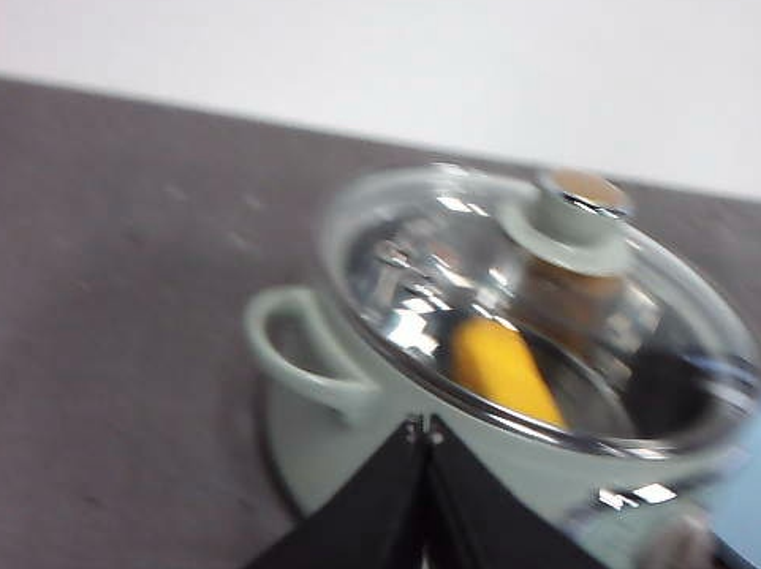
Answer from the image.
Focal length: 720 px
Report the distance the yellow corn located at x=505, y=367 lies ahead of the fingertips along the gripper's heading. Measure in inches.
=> 9.4 in
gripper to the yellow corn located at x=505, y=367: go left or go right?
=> right
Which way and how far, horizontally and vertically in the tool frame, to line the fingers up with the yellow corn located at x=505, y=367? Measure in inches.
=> right by 1.8 in, down by 4.1 in
